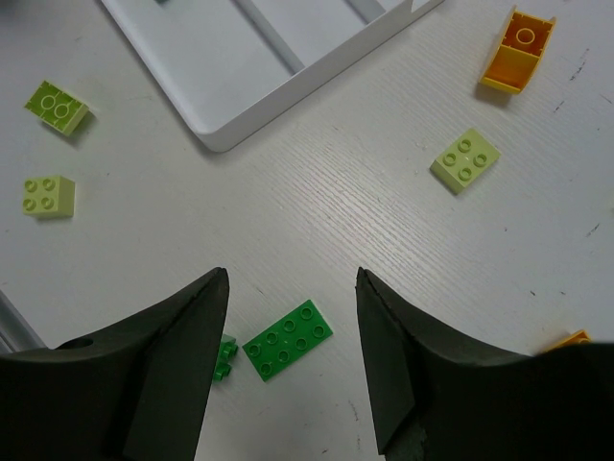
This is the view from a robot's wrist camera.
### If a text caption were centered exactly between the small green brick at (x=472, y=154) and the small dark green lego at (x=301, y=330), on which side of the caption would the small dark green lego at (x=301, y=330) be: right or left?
left

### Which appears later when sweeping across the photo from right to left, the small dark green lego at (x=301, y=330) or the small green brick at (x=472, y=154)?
the small dark green lego

